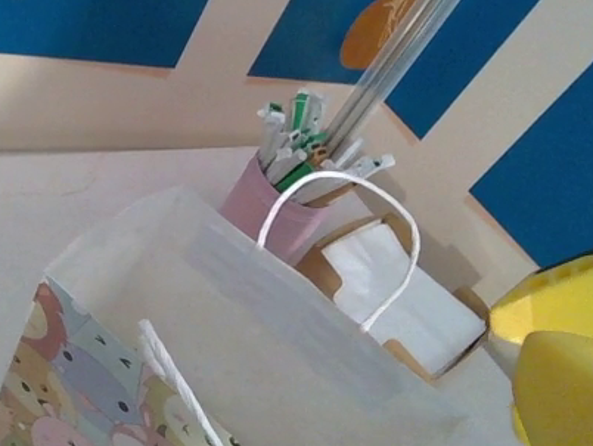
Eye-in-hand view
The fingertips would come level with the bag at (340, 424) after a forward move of 178 millimeters.
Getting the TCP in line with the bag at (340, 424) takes 75 millimeters to the right and 237 millimeters down.
